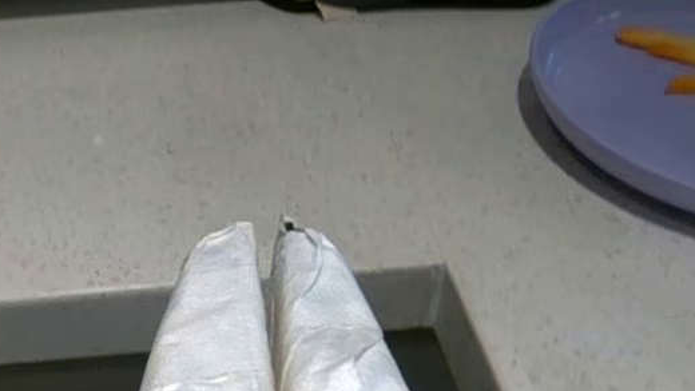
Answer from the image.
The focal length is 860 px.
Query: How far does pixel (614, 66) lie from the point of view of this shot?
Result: Its depth is about 18.0 in.
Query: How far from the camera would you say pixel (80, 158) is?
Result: Roughly 14.9 in.
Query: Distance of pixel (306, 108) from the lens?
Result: Looks like 16.3 in.
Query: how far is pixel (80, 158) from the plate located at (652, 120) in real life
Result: About 10.1 in.
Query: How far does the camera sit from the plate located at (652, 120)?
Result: I'd estimate 16.8 in.
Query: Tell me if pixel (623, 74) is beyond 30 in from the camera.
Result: no
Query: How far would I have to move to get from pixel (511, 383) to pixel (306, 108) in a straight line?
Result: ~6.4 in
